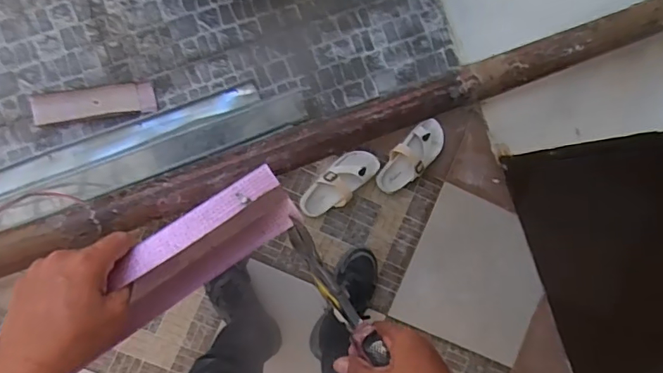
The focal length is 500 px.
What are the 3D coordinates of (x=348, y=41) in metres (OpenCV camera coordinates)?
(0.047, -0.394, 1.351)

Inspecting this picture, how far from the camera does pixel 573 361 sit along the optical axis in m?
1.444

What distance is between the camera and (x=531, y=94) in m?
1.173

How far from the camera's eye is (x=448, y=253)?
140.1 cm

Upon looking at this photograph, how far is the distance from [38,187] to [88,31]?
410mm

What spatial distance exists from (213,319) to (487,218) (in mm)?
806

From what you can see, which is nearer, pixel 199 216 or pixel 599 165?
pixel 199 216

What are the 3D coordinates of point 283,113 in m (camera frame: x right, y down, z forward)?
(-0.124, -0.190, 1.289)

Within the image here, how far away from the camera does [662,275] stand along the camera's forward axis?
115.0cm

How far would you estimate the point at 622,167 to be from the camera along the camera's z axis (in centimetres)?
114.2

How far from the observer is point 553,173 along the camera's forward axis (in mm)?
1289

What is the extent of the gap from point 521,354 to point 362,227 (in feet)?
2.034

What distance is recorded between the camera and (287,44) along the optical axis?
1347 mm

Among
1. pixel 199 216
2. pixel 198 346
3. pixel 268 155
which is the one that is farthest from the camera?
pixel 198 346

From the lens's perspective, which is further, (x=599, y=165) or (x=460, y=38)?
(x=460, y=38)

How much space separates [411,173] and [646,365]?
0.762m

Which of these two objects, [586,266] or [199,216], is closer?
[199,216]

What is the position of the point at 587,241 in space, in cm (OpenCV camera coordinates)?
(67.6, 14.6, 130.7)

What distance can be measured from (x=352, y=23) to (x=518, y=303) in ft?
3.055

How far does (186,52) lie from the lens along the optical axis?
131.6 centimetres

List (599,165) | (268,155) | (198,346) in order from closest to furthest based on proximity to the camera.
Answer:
(268,155) < (599,165) < (198,346)

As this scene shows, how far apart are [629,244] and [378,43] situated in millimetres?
825

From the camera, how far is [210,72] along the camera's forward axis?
1.325 meters
